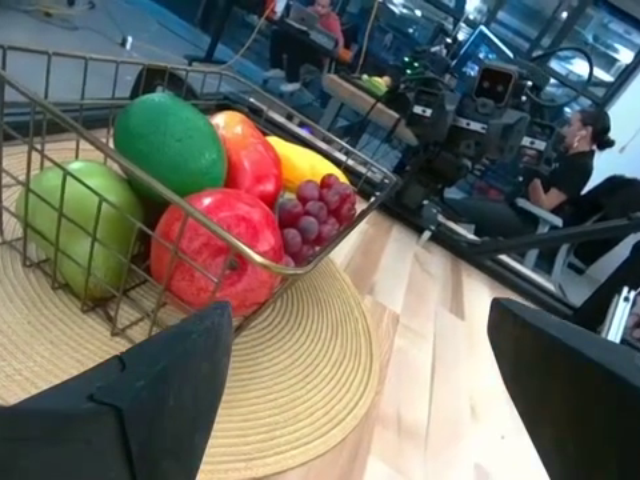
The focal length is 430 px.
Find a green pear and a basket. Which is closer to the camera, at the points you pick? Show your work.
Green pear: at (114, 231), depth ≈ 26.5 cm
Basket: at (138, 307), depth ≈ 30.1 cm
Compare the depths: 26.5 < 30.1
Closer: green pear
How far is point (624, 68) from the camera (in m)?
3.30
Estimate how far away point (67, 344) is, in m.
0.25
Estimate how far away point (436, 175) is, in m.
0.71
